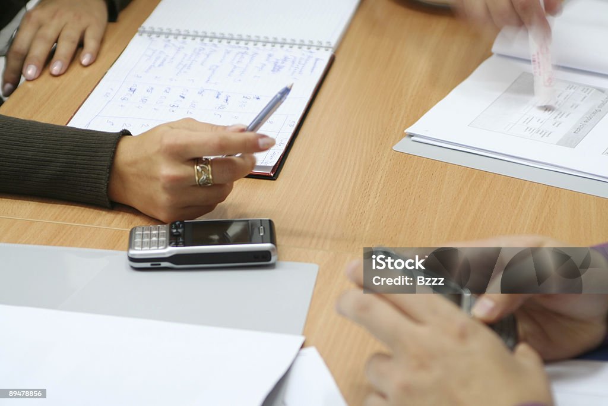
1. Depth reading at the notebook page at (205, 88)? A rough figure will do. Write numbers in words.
thirty-three inches
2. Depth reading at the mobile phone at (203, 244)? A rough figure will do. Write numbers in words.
twenty-five inches
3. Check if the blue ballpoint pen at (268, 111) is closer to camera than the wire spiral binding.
yes
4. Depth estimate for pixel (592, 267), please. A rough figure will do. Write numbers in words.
twenty-four inches
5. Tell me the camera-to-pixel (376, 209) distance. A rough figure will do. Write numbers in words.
twenty-seven inches
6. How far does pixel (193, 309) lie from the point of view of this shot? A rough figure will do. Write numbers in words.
twenty-four inches
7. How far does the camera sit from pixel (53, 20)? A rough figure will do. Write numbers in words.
thirty-seven inches
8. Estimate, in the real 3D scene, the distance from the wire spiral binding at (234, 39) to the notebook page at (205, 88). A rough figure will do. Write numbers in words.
four inches
